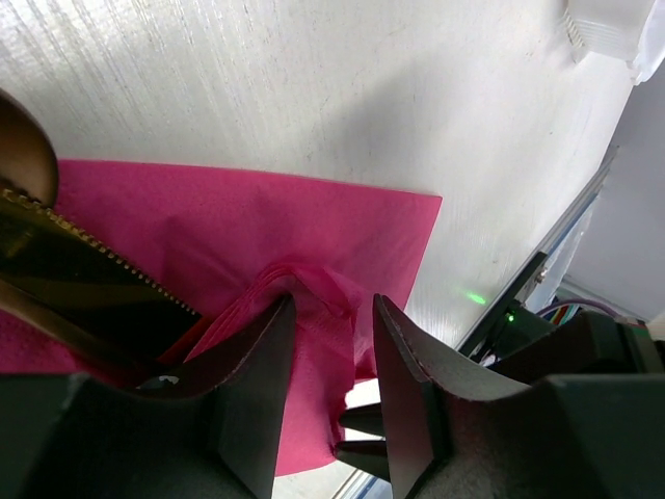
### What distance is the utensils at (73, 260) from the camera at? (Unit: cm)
8.2 cm, roughly.

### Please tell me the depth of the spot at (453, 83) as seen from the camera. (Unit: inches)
Its depth is about 6.5 in.

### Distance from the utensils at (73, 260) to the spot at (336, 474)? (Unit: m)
0.275 m

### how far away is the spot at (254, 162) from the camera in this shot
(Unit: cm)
Maybe 11.1 cm.

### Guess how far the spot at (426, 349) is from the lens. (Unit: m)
Approximately 0.092 m.

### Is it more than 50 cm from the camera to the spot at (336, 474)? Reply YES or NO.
NO

